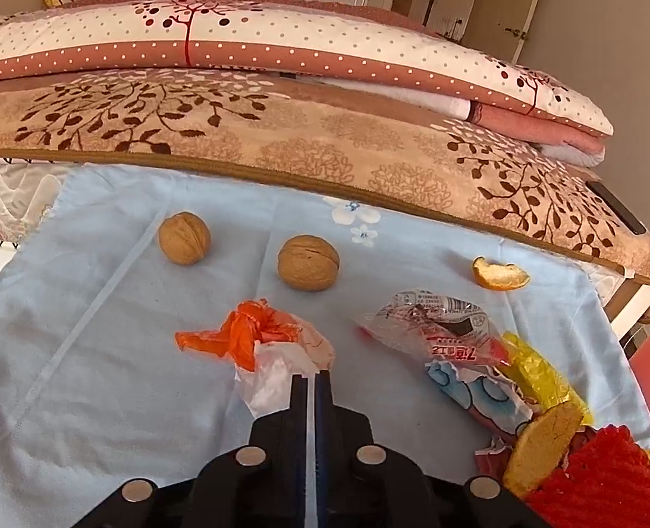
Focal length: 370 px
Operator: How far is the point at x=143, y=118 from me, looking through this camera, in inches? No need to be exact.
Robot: approx. 15 inches
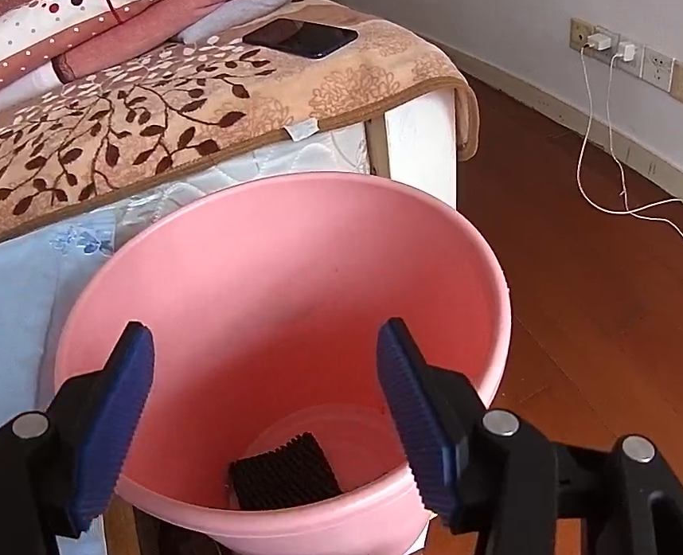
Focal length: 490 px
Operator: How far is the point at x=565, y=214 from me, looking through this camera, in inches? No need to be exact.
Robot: approx. 40 inches
